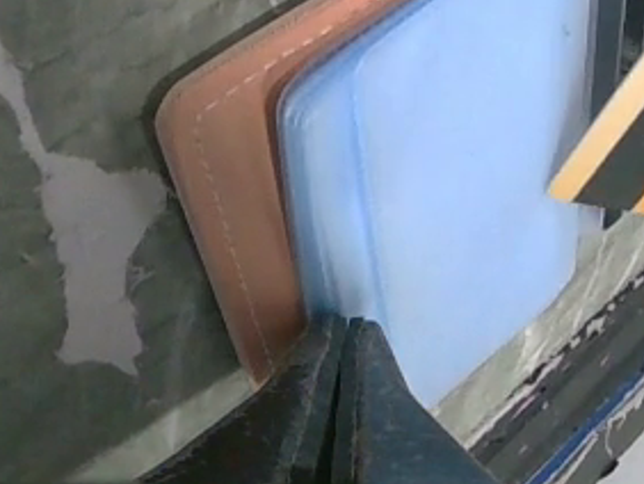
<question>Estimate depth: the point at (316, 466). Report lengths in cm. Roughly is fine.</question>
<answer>Depth: 9 cm.</answer>
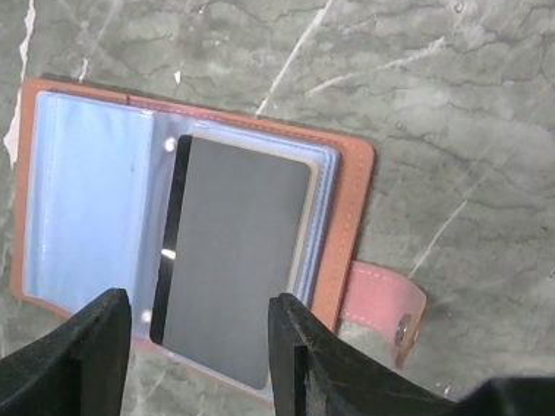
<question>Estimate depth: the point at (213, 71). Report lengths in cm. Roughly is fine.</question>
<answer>Depth: 22 cm.</answer>
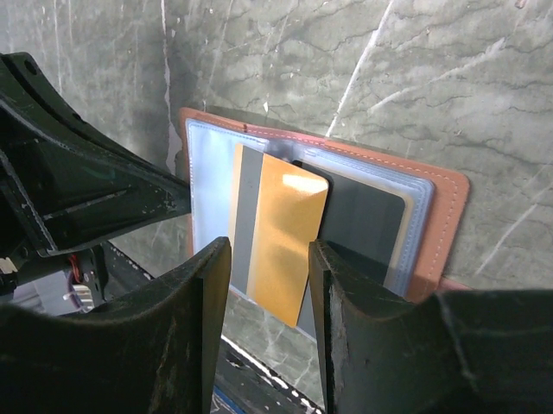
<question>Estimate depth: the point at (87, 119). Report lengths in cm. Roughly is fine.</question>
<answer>Depth: 30 cm.</answer>
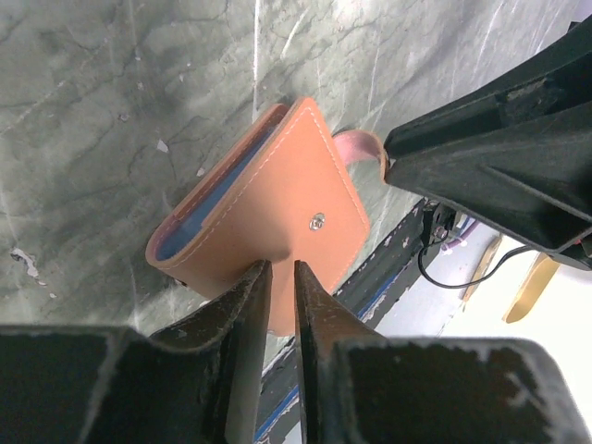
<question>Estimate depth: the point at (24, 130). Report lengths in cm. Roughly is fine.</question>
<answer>Depth: 8 cm.</answer>
